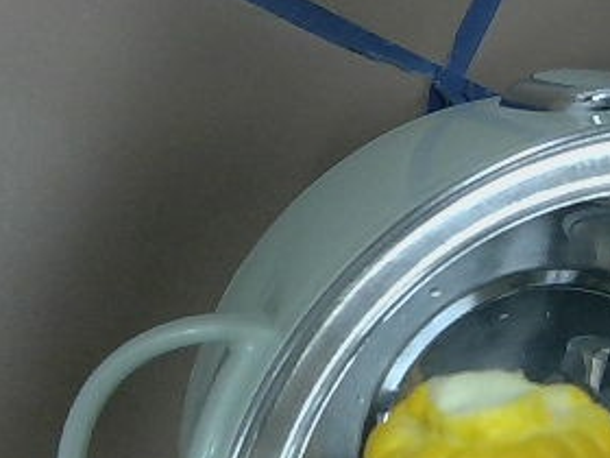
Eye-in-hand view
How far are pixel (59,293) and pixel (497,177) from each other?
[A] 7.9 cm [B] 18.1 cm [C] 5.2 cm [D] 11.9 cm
B
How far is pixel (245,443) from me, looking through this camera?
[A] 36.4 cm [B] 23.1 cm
B
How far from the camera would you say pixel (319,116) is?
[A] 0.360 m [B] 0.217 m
A
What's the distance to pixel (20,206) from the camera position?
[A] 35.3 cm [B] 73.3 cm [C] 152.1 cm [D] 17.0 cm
A
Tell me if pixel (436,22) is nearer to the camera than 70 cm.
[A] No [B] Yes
B
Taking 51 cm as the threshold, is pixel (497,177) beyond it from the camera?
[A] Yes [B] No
B
